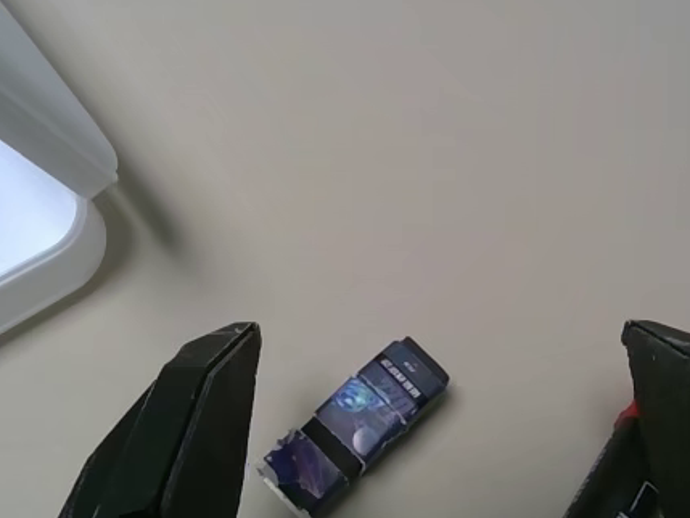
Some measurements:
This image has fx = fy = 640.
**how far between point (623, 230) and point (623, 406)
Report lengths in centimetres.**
Approximately 4.8 centimetres.

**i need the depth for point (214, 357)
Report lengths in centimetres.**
Approximately 10.3 centimetres.

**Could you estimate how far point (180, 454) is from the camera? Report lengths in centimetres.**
Approximately 8.3 centimetres.

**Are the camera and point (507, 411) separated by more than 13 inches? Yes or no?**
No.

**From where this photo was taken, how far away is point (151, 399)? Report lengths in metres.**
Approximately 0.092 metres.

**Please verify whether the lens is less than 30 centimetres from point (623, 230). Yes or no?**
Yes.

